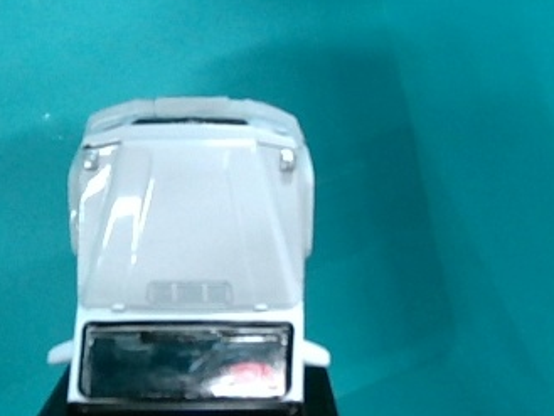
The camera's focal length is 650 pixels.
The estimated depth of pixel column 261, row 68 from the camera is two hundred seven millimetres.
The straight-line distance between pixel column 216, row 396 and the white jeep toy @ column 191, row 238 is thirty-one millimetres.
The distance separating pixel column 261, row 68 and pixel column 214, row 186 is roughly eighty-seven millimetres.
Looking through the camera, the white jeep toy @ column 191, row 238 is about one hundred thirty millimetres away.
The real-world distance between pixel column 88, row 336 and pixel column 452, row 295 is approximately one hundred sixty-four millimetres.
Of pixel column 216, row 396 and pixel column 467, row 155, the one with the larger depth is pixel column 467, row 155.
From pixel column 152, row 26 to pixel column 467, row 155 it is one hundred two millimetres.
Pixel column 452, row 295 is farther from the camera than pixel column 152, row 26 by sixty-two millimetres.
